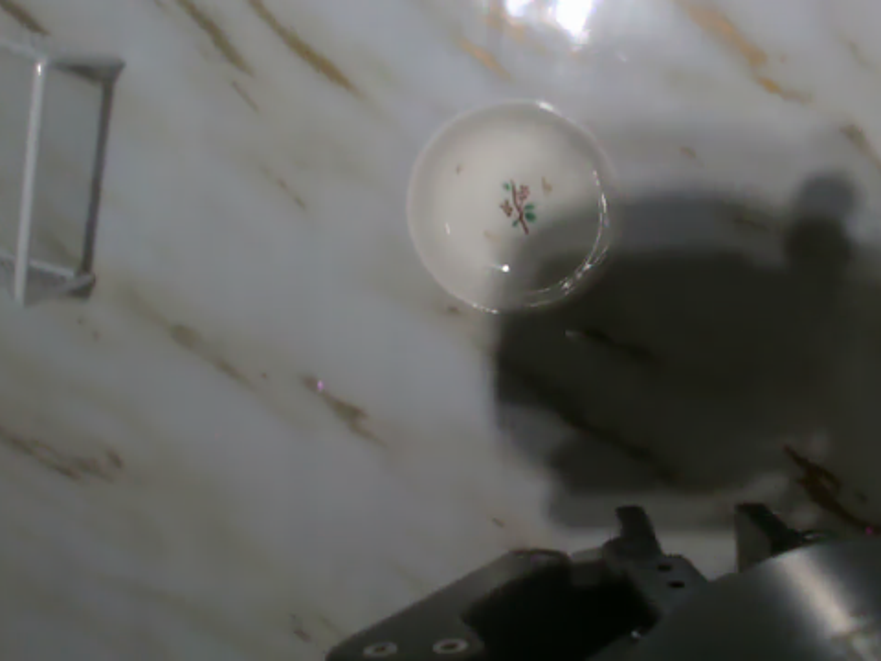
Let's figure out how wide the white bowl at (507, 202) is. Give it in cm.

Approx. 10 centimetres.

